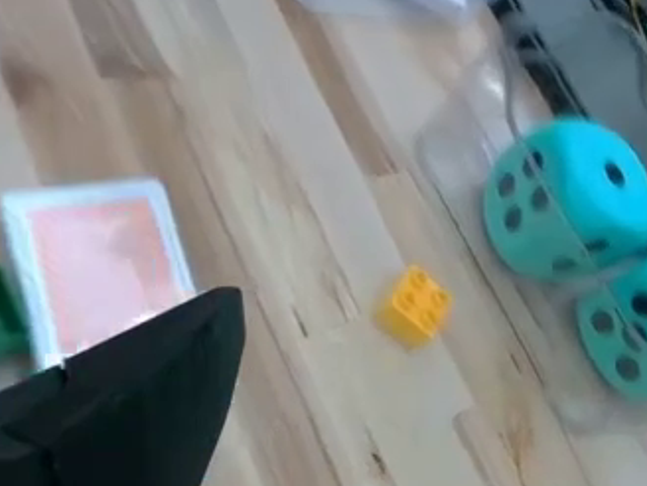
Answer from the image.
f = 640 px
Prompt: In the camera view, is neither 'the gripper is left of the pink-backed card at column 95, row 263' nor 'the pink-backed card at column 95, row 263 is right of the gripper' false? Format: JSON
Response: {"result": "no"}

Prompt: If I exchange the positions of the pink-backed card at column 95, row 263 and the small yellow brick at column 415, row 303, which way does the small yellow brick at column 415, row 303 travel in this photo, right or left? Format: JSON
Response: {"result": "left"}

